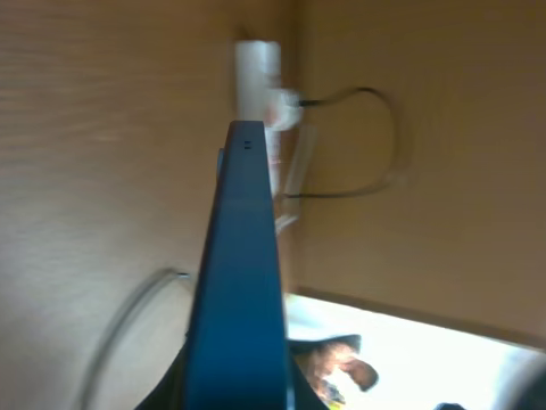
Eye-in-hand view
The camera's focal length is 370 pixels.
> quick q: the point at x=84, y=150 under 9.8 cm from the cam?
no
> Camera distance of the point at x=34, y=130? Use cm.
18.7 cm
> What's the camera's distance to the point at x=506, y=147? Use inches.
30.9 in
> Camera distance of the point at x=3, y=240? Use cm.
17.5 cm
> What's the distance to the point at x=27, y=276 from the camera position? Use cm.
19.0 cm
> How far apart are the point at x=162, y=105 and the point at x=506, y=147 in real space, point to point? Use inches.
29.4 in
